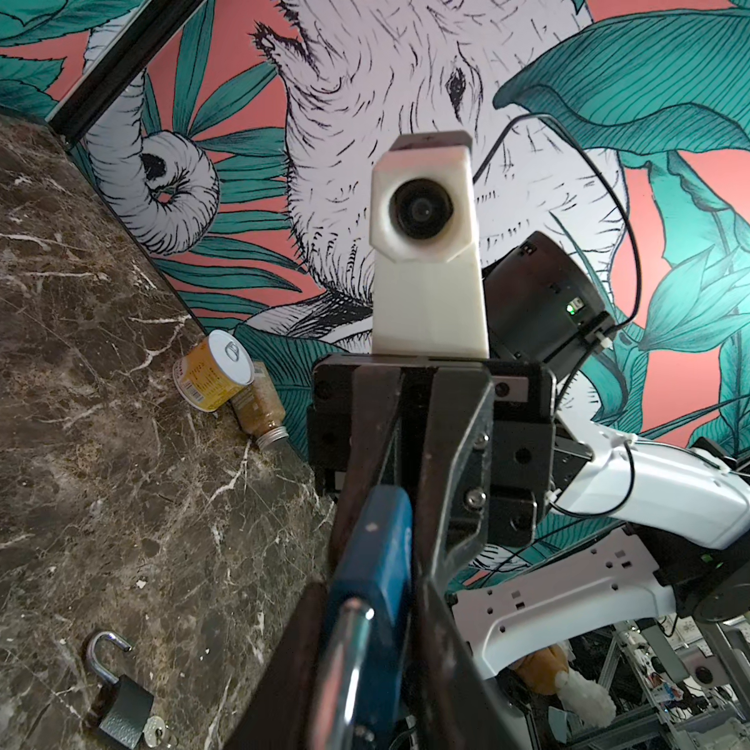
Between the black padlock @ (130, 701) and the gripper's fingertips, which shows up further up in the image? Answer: the gripper's fingertips
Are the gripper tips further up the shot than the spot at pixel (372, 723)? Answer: yes
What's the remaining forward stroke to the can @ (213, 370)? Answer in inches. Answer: 14.8 in
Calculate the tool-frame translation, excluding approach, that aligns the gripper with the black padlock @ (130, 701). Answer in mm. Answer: left: 154 mm / down: 226 mm
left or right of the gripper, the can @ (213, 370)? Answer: left
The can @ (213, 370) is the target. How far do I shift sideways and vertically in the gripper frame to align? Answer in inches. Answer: left: 6.8 in / down: 5.6 in
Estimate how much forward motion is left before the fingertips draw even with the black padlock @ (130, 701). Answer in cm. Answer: 9.6 cm
